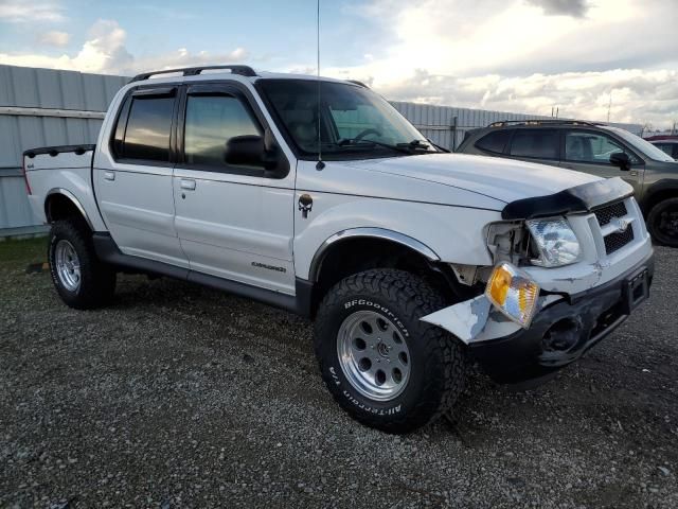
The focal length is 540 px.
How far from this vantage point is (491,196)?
2.55 m

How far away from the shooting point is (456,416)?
3115 millimetres

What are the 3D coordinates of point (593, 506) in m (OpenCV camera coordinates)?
(1.13, 1.11, 2.37)

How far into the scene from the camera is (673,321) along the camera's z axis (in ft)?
15.2

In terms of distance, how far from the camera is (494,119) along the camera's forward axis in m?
18.5

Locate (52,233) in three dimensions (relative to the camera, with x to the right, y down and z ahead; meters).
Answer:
(-2.73, -0.20, 5.09)

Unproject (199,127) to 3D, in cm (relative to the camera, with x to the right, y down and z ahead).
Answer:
(-99, -90, 380)

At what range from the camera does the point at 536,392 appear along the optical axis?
11.1ft

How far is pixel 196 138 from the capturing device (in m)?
3.80

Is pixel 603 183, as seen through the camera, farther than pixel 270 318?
No

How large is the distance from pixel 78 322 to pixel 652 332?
4889mm

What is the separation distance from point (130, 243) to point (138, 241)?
128 mm

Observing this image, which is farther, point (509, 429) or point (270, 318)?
point (270, 318)

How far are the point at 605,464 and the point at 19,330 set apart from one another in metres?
4.52

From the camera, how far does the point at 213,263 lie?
3.86 m

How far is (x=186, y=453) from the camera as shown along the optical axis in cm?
277

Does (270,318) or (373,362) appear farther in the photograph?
(270,318)

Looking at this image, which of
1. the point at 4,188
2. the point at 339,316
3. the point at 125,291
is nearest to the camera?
the point at 339,316

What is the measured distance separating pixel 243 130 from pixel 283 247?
0.84 meters

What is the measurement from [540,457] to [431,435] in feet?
1.83

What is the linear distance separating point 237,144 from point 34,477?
6.76 ft

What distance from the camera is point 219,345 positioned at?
4.21 metres

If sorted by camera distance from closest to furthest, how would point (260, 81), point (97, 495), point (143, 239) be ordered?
point (97, 495) → point (260, 81) → point (143, 239)
